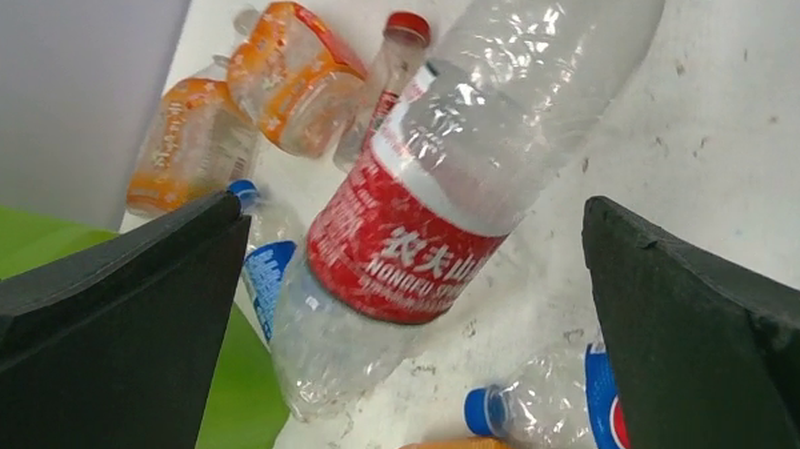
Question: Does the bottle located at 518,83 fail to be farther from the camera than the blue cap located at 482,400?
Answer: yes

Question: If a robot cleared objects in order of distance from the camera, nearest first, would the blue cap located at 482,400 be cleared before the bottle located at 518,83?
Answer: no

